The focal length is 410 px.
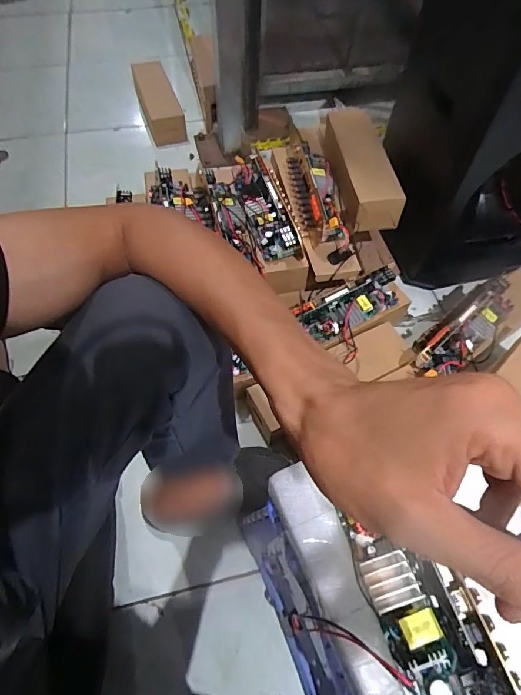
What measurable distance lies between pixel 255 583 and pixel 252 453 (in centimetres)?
19.4

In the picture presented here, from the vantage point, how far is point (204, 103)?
1120 millimetres

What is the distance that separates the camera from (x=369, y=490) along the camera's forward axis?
15.6 cm

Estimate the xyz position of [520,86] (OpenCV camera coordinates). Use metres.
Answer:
(0.375, -0.375, 0.596)

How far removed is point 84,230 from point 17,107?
1198mm

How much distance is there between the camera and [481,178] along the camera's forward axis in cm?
72.2

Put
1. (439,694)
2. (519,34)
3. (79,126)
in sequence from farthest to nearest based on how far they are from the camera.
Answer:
(79,126) → (519,34) → (439,694)

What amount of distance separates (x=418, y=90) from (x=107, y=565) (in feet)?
3.300

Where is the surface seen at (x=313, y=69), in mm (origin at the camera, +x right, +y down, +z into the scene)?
(156, -815, 1216)

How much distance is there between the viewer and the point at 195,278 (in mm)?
279

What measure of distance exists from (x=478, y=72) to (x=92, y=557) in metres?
1.043

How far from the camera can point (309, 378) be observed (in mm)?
204

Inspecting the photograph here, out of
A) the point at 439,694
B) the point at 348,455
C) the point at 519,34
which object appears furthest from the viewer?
the point at 519,34

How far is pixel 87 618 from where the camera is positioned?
22.93 inches

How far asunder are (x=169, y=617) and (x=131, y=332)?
524mm

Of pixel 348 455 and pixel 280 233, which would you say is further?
pixel 280 233

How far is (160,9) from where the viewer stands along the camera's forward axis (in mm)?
1433

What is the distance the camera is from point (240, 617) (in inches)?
24.08

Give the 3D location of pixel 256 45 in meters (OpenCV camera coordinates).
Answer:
(-0.010, -0.712, 0.976)

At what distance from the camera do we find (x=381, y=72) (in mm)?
1206

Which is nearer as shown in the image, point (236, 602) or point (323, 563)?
point (323, 563)

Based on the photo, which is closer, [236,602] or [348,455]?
[348,455]

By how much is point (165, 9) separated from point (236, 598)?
1.752 m
